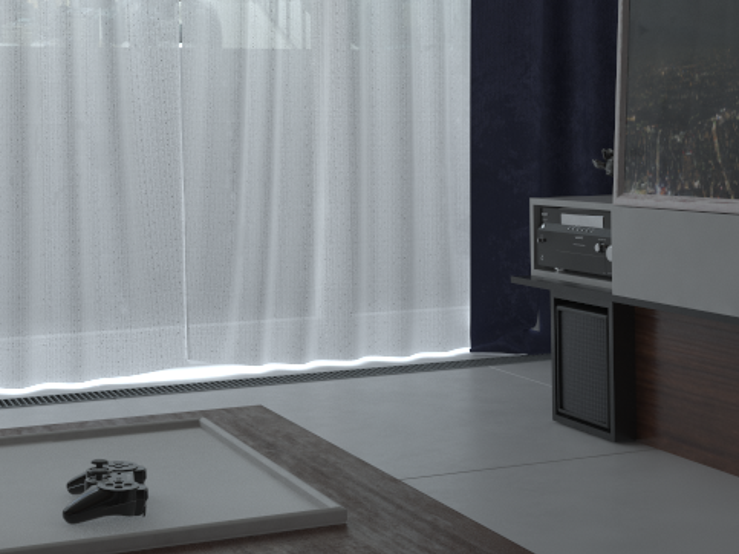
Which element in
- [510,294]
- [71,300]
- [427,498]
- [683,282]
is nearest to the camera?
[427,498]

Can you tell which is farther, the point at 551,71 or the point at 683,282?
the point at 551,71

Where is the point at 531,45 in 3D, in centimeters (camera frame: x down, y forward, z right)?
(-70, 407, 49)

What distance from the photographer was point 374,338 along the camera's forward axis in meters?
4.03

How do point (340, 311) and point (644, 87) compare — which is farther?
point (340, 311)

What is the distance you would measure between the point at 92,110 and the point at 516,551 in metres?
2.78

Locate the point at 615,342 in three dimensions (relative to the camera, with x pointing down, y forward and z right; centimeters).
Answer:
(13, 291, 52)

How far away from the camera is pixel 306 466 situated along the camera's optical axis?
1.33m

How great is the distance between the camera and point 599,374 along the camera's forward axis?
9.77 ft

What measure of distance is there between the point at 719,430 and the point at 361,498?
163 centimetres

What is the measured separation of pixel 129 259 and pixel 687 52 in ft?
5.49

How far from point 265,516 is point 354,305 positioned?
282 cm

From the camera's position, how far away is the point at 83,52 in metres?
3.60

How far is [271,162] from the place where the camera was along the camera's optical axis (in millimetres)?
3806

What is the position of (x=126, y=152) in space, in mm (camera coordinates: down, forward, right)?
(-338, 3636, -661)

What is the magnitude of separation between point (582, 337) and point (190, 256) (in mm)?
1224

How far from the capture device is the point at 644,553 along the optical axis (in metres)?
2.19

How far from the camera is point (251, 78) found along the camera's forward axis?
3.80 metres

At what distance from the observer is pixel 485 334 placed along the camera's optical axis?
13.7 feet

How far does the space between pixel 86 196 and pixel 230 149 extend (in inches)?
16.4

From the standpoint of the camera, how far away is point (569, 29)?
4.14m

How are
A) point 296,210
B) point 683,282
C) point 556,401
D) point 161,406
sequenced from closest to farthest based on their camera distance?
point 683,282
point 556,401
point 161,406
point 296,210

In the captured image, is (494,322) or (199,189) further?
(494,322)
